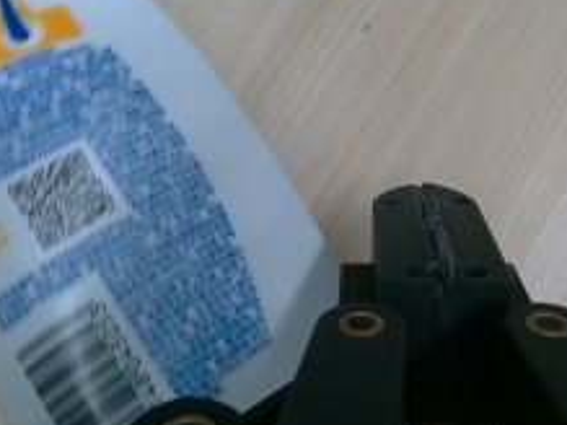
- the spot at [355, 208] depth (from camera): 0.13 m
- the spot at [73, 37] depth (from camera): 0.10 m
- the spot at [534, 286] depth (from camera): 0.12 m
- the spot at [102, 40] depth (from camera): 0.11 m
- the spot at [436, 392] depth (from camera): 0.08 m
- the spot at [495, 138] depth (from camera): 0.13 m
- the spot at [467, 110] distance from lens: 0.13 m
